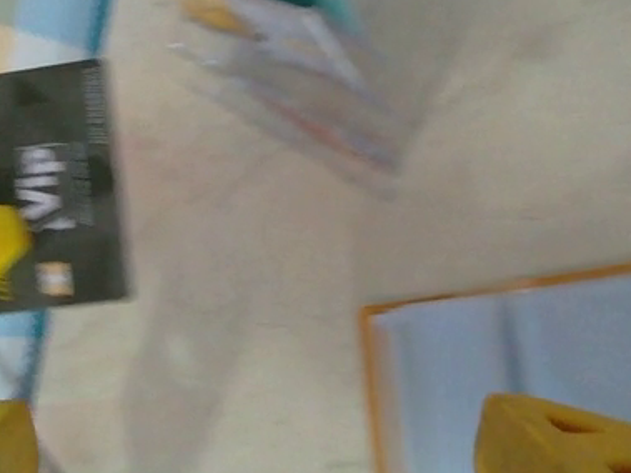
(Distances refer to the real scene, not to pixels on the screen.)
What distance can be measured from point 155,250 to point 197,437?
0.518ft

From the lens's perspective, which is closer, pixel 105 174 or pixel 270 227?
pixel 105 174

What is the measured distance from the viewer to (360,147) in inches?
15.49

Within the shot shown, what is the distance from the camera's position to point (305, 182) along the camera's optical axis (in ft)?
1.39

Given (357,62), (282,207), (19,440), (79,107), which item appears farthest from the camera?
(282,207)

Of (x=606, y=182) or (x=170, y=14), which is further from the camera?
(x=170, y=14)

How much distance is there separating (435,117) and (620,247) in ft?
0.38

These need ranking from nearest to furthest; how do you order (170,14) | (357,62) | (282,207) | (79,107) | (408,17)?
(79,107), (408,17), (357,62), (282,207), (170,14)

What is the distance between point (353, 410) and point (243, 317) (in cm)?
11.2

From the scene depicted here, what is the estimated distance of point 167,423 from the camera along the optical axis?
1.675ft

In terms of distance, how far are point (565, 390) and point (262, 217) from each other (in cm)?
22.7

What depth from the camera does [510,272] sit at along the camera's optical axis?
31.9cm

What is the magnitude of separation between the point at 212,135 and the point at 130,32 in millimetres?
204

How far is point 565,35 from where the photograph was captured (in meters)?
0.31

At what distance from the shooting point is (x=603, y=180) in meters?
0.29

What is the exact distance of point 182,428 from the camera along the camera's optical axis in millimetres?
495

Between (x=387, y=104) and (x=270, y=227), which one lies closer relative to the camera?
(x=387, y=104)

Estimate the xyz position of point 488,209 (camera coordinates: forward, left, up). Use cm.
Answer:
(32.9, -8.4, 1.4)

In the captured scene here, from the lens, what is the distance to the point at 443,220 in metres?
0.35

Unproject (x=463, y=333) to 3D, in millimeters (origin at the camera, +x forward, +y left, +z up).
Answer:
(327, -70, -46)

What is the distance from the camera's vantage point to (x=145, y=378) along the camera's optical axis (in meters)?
0.54

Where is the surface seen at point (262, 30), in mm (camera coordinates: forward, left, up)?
(358, 30, 115)

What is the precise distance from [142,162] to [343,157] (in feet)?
0.82
